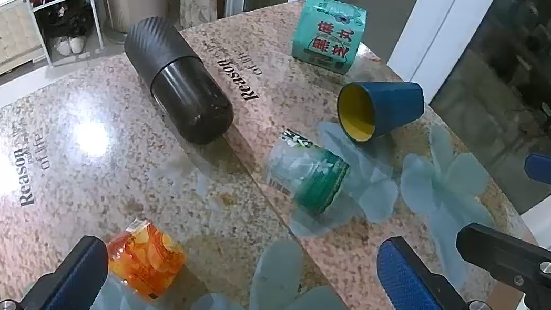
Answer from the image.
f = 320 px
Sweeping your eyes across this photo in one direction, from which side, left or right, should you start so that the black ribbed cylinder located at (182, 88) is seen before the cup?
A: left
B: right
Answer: A: left
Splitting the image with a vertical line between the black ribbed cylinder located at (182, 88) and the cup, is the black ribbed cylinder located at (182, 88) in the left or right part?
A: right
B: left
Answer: B: left
